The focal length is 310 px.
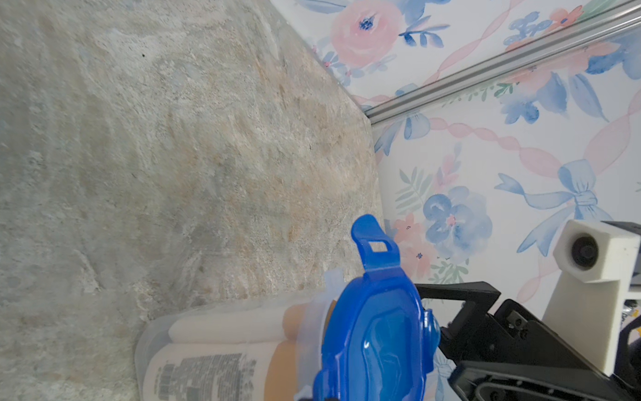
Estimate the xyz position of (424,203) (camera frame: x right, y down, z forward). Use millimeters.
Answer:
(235, 11, 708)

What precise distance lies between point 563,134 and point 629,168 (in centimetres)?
11.5

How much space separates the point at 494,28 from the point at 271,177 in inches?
20.17

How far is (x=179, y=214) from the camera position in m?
0.237

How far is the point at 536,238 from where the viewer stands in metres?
0.595

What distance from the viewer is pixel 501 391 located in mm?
155

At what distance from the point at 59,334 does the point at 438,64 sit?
707 millimetres

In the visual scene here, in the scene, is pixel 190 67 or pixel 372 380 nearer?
pixel 372 380

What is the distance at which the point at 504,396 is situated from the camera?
0.156 metres

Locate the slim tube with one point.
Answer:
(227, 325)

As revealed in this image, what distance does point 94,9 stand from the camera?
21.9cm

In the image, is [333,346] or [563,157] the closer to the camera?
[333,346]

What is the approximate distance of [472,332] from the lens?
0.765ft

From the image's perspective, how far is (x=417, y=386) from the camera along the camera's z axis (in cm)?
14.4

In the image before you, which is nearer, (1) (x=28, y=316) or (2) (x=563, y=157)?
(1) (x=28, y=316)

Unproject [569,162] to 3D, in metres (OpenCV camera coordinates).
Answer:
(0.468, -0.065, 0.595)

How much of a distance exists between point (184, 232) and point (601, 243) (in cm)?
26.7

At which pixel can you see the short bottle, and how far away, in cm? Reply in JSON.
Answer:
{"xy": [208, 384], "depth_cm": 14.5}

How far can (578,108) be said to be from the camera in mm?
605
